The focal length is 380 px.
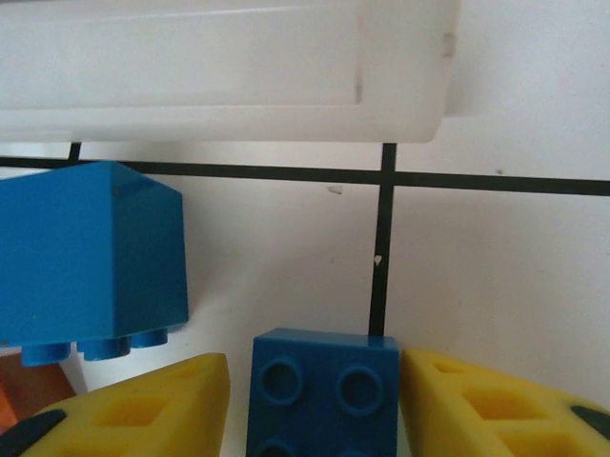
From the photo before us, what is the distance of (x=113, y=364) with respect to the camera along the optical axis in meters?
0.11

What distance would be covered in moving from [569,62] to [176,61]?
0.10 m

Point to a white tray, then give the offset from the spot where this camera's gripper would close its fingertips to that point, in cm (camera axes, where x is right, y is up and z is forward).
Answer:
(219, 71), offset (-1.8, 6.5, -2.1)

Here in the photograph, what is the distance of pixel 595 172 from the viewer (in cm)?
9.2

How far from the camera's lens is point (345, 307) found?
0.325 ft

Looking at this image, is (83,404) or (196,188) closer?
(83,404)

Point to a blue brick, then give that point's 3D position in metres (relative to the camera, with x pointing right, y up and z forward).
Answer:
(322, 395), at (0.004, -0.035, 0.080)

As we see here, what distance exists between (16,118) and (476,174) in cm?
11.2

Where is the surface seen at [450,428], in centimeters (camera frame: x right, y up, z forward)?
(2.5, -3.3, 6.3)

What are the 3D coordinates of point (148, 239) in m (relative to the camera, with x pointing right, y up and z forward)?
(-0.038, -0.002, 0.092)

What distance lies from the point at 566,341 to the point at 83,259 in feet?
0.37

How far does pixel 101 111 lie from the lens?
0.08m

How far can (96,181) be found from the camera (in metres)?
0.08

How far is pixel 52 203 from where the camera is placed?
0.271 ft

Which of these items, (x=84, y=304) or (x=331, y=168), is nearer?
(x=84, y=304)

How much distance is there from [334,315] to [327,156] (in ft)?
0.14

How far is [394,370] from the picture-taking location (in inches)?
3.16

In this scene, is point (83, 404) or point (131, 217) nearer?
point (83, 404)

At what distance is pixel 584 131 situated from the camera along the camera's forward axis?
0.09m
